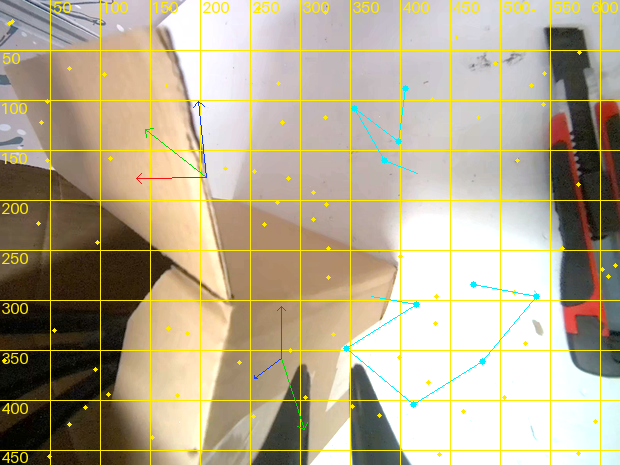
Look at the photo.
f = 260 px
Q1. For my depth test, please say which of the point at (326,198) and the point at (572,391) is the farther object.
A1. the point at (326,198)

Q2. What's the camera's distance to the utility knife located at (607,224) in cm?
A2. around 12.8 centimetres

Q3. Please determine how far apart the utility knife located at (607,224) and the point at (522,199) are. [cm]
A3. around 4.3 centimetres

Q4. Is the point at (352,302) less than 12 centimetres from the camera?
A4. no

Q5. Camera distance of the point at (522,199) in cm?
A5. around 16.3 centimetres

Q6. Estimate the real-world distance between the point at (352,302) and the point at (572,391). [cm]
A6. around 14.2 centimetres

